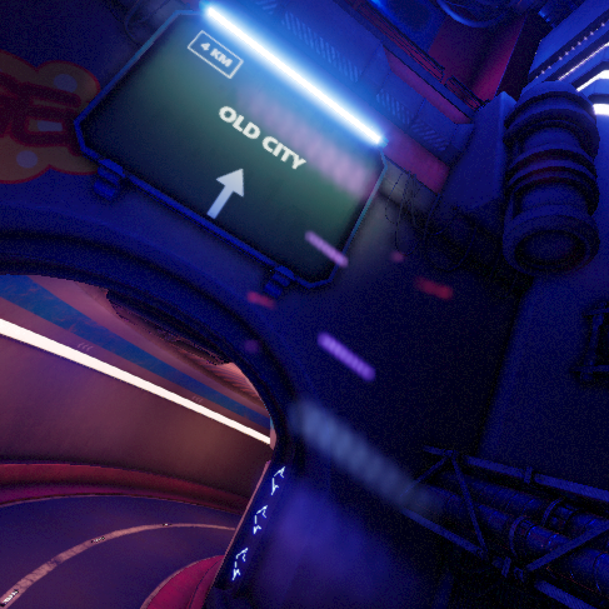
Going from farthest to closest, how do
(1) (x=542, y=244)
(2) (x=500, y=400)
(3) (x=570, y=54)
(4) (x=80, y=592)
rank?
(3) (x=570, y=54), (4) (x=80, y=592), (2) (x=500, y=400), (1) (x=542, y=244)

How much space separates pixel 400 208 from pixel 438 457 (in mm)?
8355

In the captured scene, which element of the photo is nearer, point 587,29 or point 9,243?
point 9,243

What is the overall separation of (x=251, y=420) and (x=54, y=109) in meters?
41.2

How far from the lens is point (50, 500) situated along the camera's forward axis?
2649cm

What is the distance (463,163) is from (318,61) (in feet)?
24.4

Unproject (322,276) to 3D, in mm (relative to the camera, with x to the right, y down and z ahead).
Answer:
(572, -839, 11874)

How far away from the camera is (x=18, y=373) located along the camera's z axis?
75.6 feet

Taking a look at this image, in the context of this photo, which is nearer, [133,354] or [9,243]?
[9,243]

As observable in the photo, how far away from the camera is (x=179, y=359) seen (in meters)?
33.1

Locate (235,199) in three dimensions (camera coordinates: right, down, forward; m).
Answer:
(-1.88, -2.98, 11.40)

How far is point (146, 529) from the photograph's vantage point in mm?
28983

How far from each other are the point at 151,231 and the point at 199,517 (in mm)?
34433

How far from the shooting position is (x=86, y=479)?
32306 millimetres

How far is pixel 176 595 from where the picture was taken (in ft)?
70.4

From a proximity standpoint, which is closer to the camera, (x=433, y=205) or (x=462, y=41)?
(x=433, y=205)

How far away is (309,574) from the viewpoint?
11.0 m

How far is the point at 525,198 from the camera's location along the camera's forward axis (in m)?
12.2

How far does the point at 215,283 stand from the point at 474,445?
10.1m

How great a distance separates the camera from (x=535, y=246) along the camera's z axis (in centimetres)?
1193

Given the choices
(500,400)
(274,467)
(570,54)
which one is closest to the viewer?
(500,400)

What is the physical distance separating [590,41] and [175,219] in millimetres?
24526

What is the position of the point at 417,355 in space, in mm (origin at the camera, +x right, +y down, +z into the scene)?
(3838, 1704, 13249)
